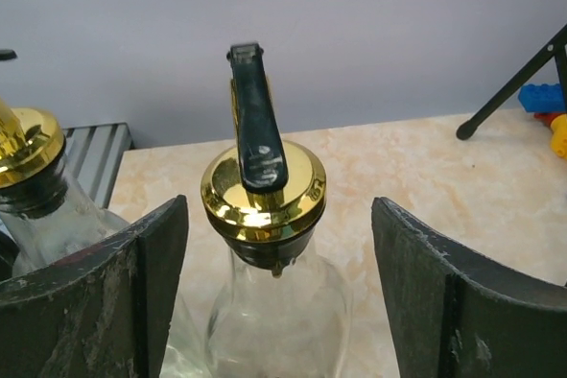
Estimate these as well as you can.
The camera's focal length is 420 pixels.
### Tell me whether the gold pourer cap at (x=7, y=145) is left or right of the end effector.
Left, no doubt.

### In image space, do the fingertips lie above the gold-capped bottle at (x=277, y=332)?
Yes.

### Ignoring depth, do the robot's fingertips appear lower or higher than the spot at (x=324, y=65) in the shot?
In the shot, the robot's fingertips appear lower than the spot at (x=324, y=65).

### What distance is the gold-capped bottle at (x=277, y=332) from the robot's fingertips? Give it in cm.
Around 4.3 centimeters to the gold-capped bottle at (x=277, y=332).

